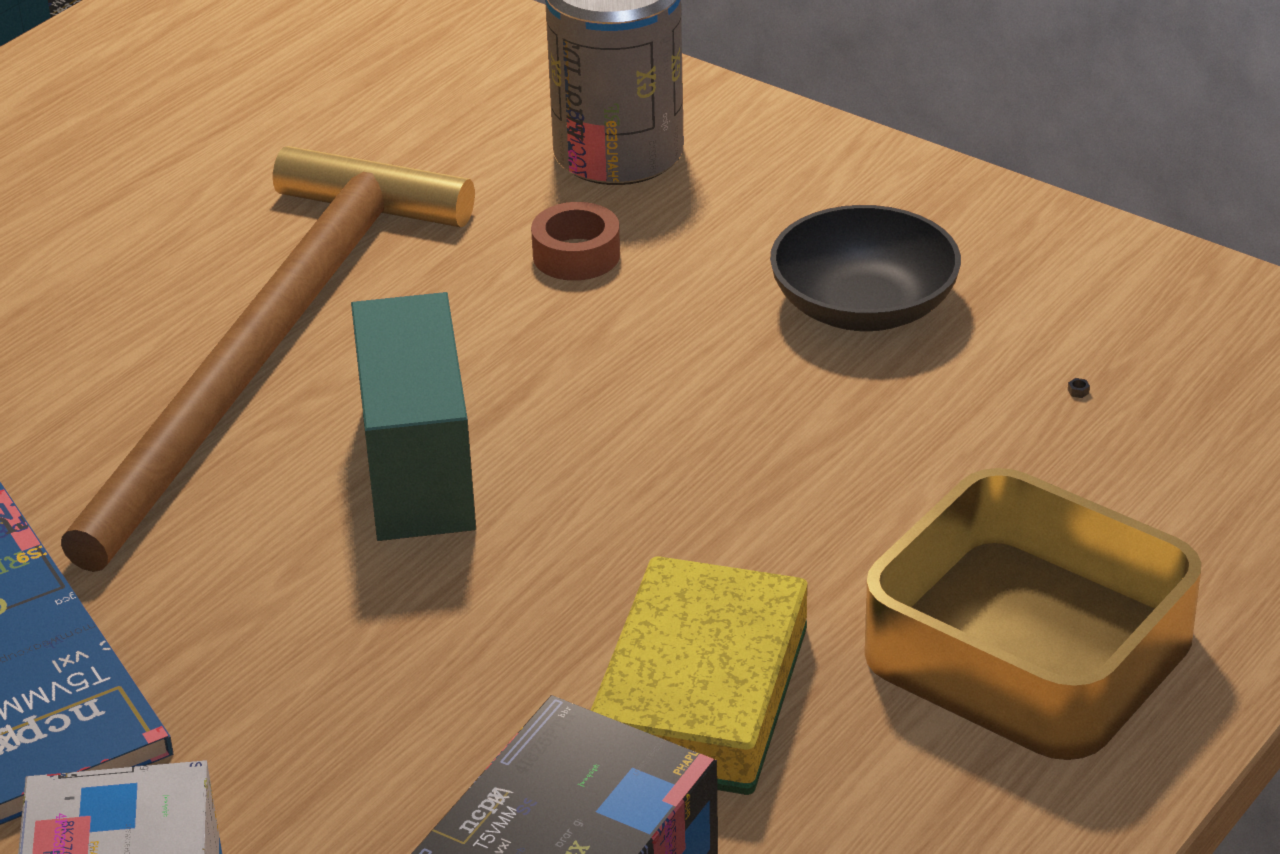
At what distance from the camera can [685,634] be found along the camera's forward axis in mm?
1237

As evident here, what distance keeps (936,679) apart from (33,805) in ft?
1.277

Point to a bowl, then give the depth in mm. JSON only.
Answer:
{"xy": [865, 266], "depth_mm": 1502}

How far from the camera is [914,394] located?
1419 millimetres

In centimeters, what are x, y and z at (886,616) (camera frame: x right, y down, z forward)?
(10.7, 8.3, 123.2)

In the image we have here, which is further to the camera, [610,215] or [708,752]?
[610,215]

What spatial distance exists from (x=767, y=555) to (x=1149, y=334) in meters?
0.264

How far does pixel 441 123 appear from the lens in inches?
64.35

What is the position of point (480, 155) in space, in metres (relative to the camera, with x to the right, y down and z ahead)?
(-0.091, -0.154, 1.606)

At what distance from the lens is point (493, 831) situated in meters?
0.880

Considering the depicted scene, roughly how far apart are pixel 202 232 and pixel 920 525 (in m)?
0.485

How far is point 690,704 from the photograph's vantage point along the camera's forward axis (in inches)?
47.34

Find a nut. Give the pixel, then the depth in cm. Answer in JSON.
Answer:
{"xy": [1078, 387], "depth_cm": 142.0}

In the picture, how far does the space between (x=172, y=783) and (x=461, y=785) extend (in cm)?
14.3

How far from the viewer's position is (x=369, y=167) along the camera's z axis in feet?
5.086

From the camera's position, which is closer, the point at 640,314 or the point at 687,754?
the point at 687,754

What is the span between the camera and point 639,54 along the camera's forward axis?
152.5 centimetres

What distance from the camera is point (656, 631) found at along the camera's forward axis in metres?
1.239

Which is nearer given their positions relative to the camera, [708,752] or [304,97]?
[708,752]
